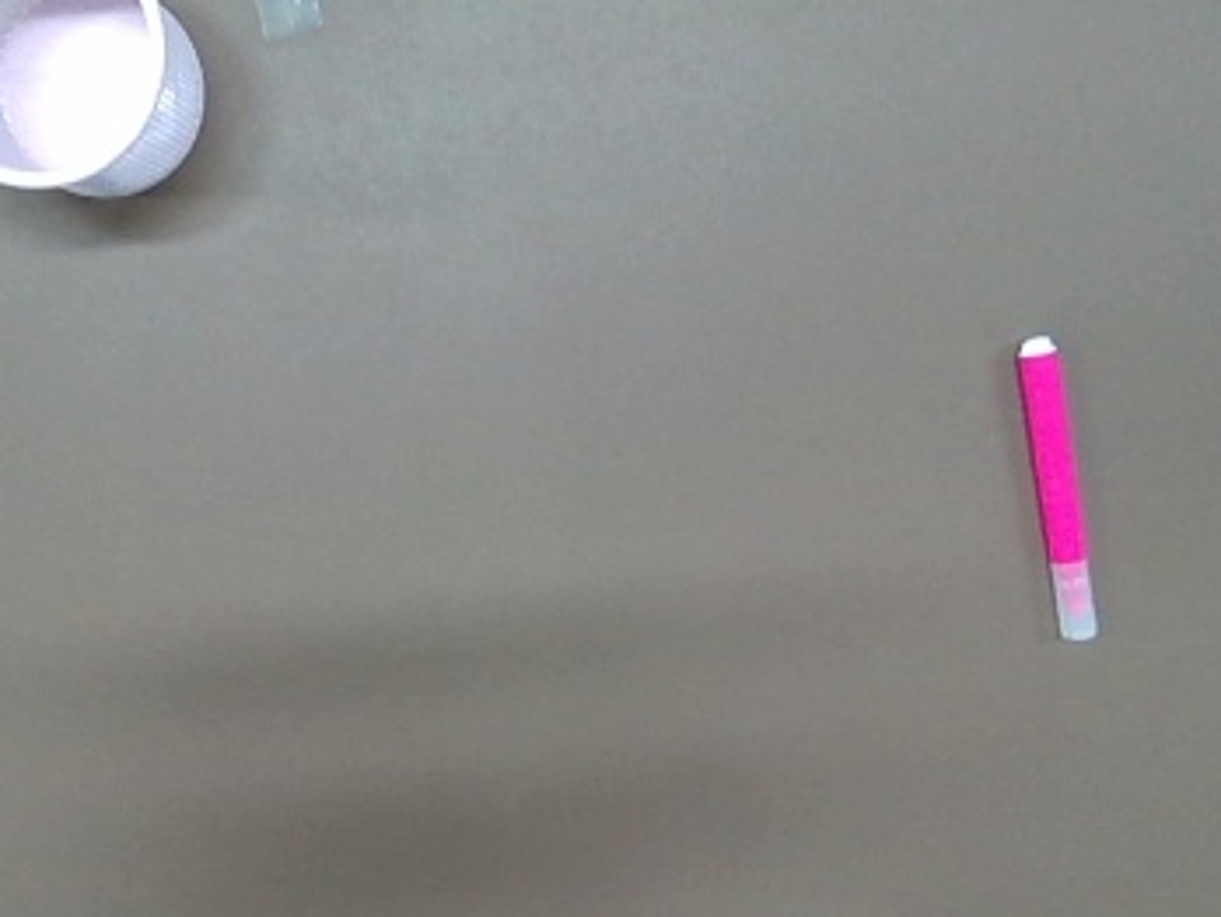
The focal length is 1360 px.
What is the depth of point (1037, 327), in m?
0.566
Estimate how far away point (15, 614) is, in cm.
57.9
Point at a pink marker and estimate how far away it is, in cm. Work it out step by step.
Pixel: (1040, 358)
Opposite edges: (1035, 337), (1083, 638)
Apparent size = √((1083 - 1035)² + (638 - 337)²) = 305 px
Physical size ≈ 13.4 cm
Distance = focal length · physical size / apparent size = 1360 · 13.4 / 305 = 59.8 cm
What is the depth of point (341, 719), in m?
0.594
